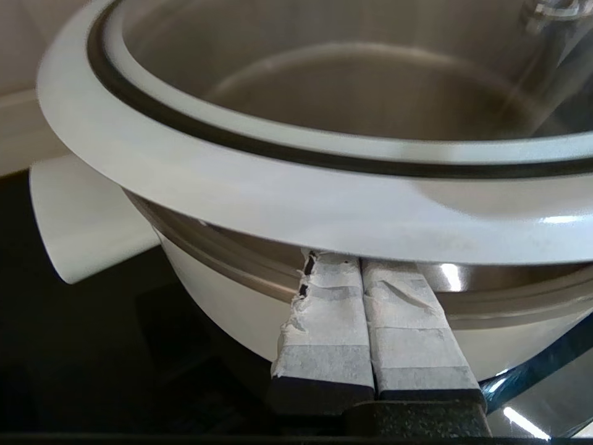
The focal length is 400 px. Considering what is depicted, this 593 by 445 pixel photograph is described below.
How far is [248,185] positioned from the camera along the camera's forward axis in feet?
0.343

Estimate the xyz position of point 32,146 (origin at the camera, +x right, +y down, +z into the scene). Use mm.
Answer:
(-234, -68, 368)

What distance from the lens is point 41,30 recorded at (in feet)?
1.149

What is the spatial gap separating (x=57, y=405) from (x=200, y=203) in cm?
19.2

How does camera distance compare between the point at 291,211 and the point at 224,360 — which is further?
the point at 224,360

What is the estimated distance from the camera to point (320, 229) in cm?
9.9

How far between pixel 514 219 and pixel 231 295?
0.382ft

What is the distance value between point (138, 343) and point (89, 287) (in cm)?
5.8

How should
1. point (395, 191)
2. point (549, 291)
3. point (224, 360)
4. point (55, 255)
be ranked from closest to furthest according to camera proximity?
point (395, 191), point (549, 291), point (55, 255), point (224, 360)

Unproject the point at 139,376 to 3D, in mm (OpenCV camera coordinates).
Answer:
(-90, 89, 235)

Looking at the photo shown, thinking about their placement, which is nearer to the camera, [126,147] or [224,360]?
[126,147]

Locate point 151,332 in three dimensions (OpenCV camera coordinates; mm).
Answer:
(-89, 68, 251)

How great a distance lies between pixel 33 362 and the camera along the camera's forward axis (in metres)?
0.243

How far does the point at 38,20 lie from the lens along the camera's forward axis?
0.345 meters

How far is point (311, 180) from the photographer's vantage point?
4.03 inches

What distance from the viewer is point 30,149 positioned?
0.367 m

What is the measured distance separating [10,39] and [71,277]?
0.880 feet

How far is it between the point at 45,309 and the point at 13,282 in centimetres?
3.6

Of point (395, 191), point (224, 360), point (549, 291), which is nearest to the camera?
point (395, 191)

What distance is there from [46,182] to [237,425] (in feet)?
0.521

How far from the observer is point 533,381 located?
220 millimetres

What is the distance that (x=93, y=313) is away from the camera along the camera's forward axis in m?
0.261

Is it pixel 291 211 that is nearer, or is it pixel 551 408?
pixel 291 211
